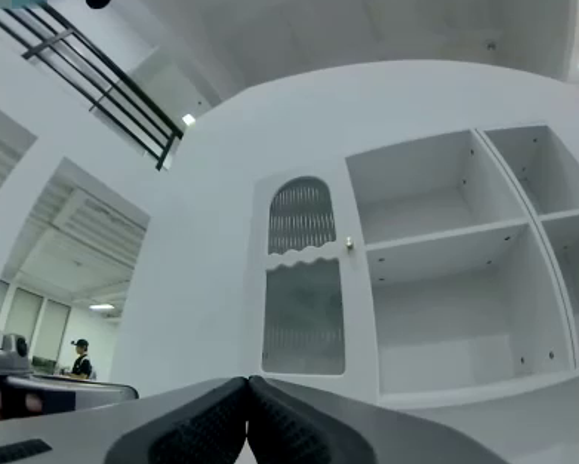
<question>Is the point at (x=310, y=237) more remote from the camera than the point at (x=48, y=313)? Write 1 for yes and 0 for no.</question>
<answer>0</answer>
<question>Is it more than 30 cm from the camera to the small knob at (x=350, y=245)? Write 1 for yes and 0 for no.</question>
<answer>1</answer>
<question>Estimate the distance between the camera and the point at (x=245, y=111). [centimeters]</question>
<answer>~190.9 cm</answer>
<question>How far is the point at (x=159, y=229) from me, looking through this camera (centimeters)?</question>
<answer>~144.9 cm</answer>
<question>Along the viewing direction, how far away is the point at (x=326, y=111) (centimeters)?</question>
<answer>~135.9 cm</answer>
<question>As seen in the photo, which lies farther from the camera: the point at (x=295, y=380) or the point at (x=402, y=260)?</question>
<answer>The point at (x=402, y=260)</answer>
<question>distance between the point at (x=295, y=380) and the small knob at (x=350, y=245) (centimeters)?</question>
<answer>~31.2 cm</answer>
